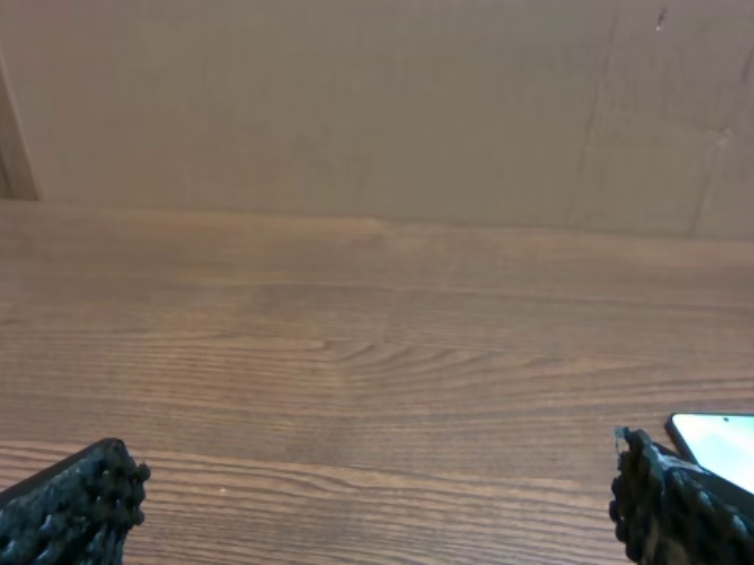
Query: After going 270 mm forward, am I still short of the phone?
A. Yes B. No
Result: B. No
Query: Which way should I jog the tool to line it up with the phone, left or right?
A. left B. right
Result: B. right
